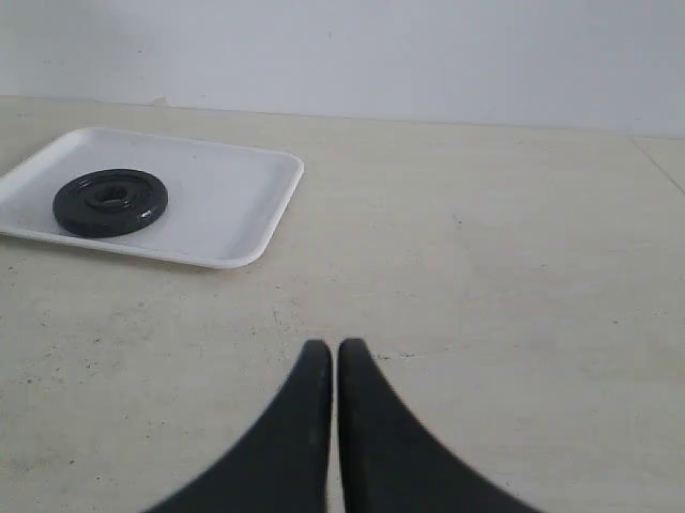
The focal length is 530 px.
(1) Find a plate. Give the pixel, then the depth in centimeters. If something is missing from the image, reply "absent".
Solution: 110,203, 44.2 centimeters
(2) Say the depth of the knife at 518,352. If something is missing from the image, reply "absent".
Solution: absent
